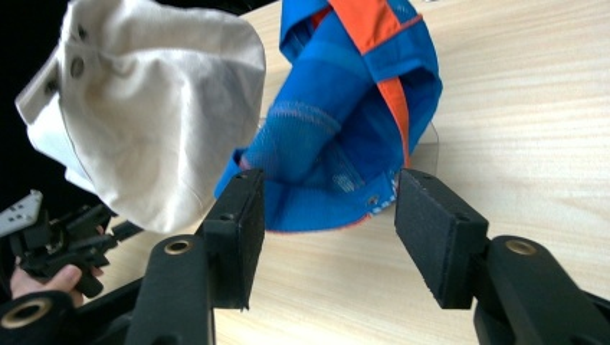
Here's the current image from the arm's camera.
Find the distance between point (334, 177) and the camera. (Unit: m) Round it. Around 0.22 m
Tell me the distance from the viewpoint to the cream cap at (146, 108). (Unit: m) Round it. Around 0.22 m
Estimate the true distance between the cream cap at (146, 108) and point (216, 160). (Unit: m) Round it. Around 0.06 m
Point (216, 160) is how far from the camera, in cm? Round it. Around 25 cm
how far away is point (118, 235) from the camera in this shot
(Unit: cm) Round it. Around 39 cm
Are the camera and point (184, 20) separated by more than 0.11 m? Yep
